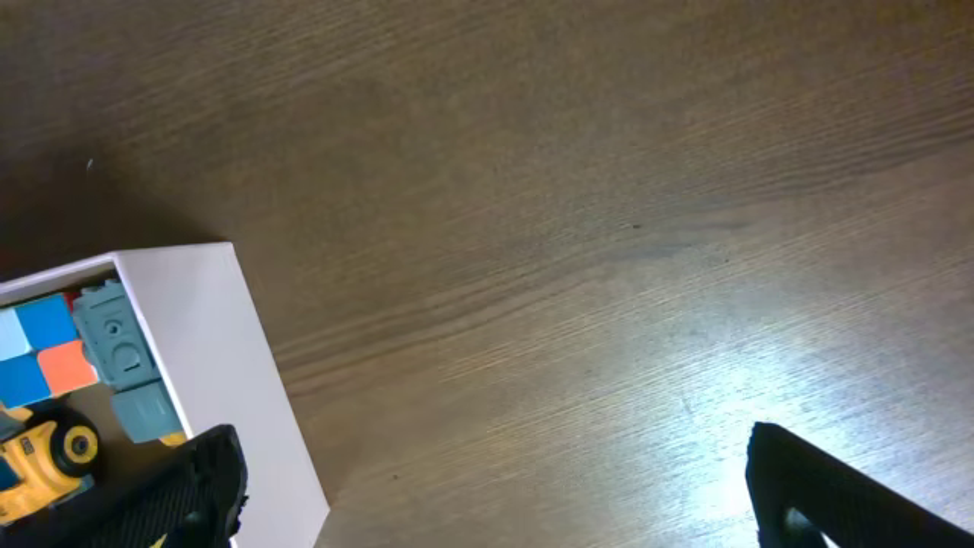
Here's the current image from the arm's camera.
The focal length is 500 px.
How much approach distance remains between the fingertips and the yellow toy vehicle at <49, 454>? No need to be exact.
About 13 centimeters.
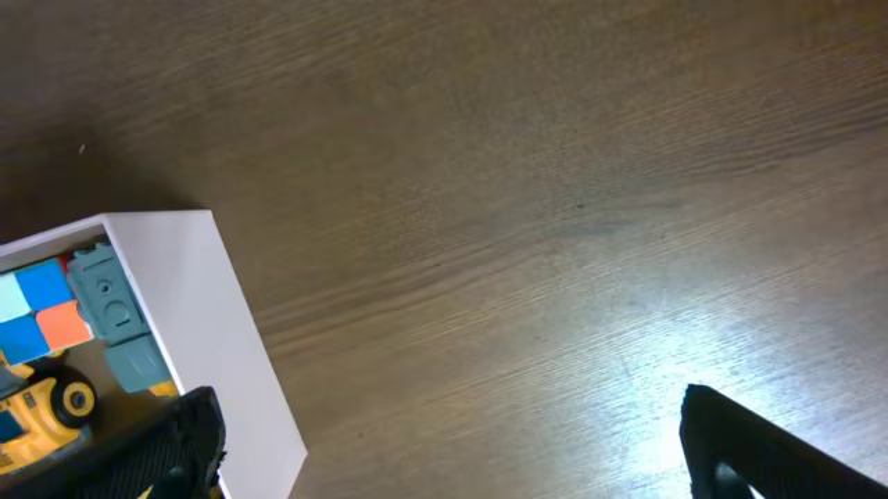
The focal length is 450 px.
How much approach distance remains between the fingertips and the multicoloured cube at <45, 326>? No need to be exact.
About 14 centimeters.
